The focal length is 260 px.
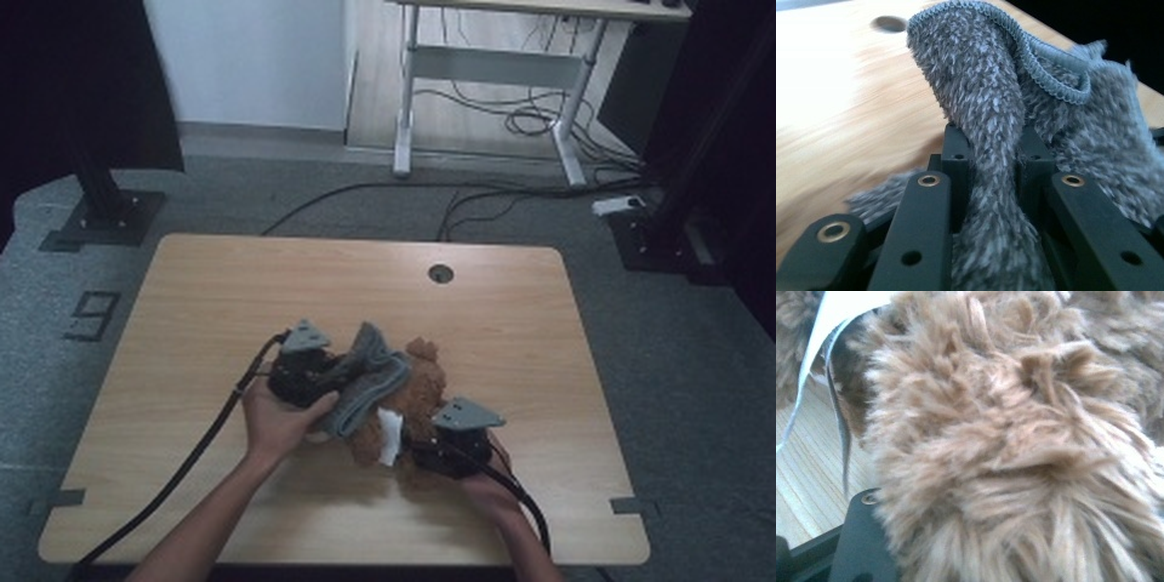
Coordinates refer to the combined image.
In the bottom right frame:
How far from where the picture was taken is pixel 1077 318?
76 millimetres

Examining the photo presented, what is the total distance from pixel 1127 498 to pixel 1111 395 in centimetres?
2.9

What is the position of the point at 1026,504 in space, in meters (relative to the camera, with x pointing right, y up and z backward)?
(0.013, -0.016, -0.062)

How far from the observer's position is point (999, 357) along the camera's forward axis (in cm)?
7.2

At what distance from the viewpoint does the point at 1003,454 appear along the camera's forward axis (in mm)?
64

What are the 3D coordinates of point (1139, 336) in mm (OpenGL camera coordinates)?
(51, 30, -77)

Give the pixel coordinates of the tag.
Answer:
(825, 332)

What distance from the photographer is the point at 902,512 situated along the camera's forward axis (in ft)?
0.209

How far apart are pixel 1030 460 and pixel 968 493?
1.7 cm

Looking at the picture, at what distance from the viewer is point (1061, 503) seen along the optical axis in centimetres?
6.2

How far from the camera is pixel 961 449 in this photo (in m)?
0.065

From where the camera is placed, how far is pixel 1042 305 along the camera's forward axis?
7.5 centimetres

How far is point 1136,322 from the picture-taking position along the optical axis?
7.7cm
